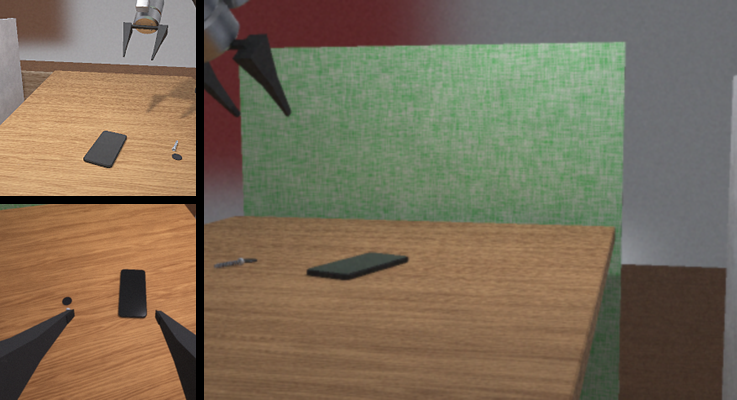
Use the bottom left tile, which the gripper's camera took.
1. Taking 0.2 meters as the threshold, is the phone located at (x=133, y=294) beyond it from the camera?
Yes.
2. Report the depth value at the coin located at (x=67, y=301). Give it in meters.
0.377 meters.
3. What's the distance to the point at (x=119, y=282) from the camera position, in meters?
0.381 meters.
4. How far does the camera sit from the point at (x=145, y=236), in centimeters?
44.8 centimeters.
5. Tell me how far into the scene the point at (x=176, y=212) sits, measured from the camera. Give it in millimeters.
483 millimeters.
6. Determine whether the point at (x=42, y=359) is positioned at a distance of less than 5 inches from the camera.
No.
